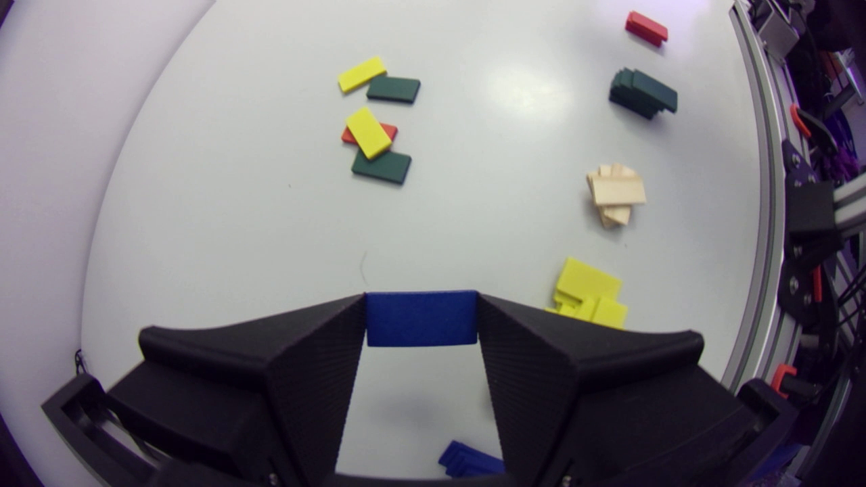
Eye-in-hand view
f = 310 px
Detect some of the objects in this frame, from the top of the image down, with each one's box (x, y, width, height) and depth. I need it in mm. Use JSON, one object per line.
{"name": "red block", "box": [626, 11, 42, 36], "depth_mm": 188}
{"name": "yellow block", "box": [338, 56, 48, 37], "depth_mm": 242}
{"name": "dark green block", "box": [632, 70, 45, 42], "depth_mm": 163}
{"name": "dark green block", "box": [367, 75, 53, 28], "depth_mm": 235}
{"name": "dark green block", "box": [610, 87, 52, 29], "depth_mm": 183}
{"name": "yellow block", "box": [346, 107, 46, 53], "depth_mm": 218}
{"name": "dark green block", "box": [351, 150, 60, 35], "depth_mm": 217}
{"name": "light wooden block", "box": [589, 177, 57, 29], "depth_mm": 170}
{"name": "yellow block", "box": [554, 257, 68, 44], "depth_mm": 164}
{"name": "yellow block", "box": [589, 297, 39, 32], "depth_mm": 147}

